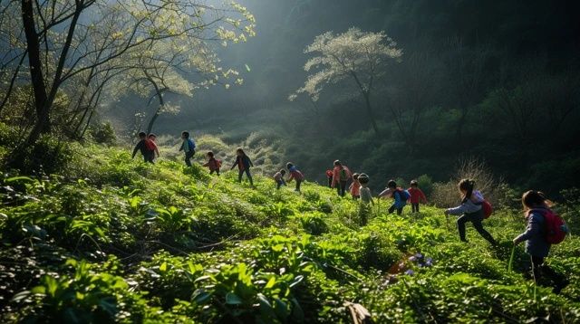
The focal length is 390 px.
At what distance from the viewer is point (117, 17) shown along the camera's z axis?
63.0 feet

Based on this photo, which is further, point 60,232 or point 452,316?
point 60,232

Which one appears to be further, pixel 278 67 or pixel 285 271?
pixel 278 67

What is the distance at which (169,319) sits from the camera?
3.54 meters

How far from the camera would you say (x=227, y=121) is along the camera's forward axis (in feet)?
200

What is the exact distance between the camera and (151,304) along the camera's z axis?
4.12m

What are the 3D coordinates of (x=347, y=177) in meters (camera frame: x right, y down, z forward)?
(2.71, 0.75, 18.38)

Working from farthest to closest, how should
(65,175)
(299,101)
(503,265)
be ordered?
(299,101) > (65,175) > (503,265)

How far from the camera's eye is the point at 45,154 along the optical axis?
8.52m

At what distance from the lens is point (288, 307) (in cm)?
388

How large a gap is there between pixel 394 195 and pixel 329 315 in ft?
31.2

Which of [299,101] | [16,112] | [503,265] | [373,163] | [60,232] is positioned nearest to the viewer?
[60,232]

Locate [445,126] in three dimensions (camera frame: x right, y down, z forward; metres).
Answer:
(12.56, -2.89, 31.56)

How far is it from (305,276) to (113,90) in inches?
1267

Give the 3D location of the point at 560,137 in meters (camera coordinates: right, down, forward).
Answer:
(17.77, -1.64, 25.66)

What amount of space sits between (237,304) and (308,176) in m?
29.6

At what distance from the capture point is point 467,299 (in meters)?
4.38

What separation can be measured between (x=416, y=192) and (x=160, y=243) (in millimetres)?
11221

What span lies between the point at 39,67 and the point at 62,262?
8.00 metres

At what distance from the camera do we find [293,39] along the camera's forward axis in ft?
222

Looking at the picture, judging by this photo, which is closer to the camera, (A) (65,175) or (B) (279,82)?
(A) (65,175)

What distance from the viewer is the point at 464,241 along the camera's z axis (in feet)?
28.9

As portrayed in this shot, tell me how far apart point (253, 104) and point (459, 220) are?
59875mm
